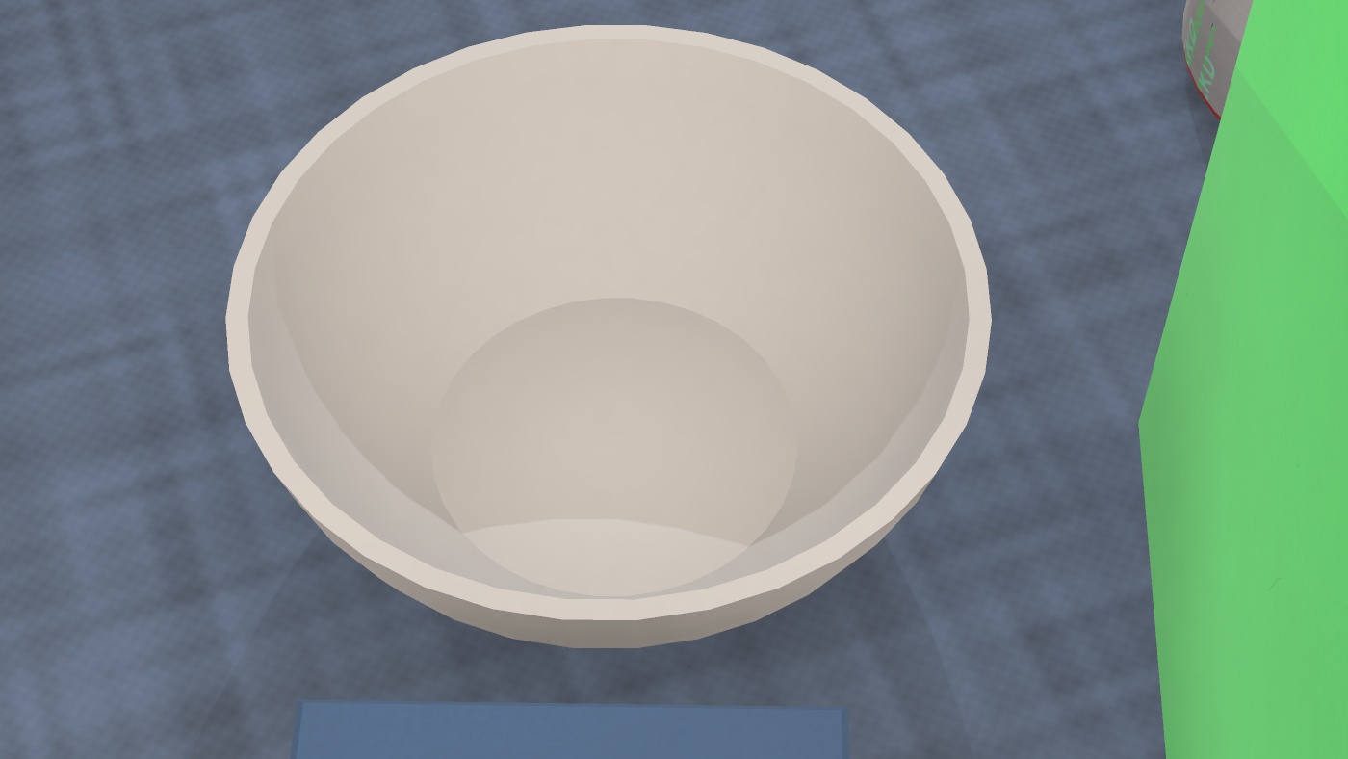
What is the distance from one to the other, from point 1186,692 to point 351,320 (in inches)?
5.11

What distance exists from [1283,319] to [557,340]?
0.13 m

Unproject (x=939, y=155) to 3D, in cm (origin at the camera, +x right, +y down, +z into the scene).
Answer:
(4.4, -3.7, 38.3)

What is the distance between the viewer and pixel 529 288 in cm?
35.8

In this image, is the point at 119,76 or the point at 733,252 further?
the point at 119,76

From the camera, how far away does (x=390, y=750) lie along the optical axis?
0.25 metres

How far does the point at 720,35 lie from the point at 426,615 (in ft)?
0.41

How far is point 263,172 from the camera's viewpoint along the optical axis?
381 mm

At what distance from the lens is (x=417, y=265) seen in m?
0.35

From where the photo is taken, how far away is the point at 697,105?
0.35 metres

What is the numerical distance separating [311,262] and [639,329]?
2.08 inches

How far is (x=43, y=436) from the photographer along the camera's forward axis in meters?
0.35

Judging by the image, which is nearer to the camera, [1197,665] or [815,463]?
[1197,665]

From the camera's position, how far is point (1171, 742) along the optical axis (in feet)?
1.03

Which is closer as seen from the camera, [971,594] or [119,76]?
[971,594]

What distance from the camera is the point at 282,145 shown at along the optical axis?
0.39 metres

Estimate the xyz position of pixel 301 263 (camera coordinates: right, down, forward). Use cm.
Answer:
(-5.3, -1.7, 33.1)
